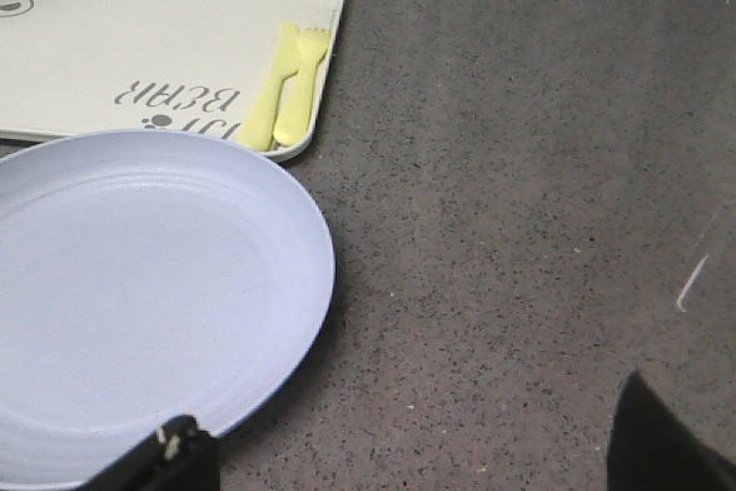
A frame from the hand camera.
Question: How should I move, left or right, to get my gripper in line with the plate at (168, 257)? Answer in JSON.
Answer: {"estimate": "left"}

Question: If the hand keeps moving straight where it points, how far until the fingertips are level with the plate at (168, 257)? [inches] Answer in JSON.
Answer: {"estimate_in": 9.3}

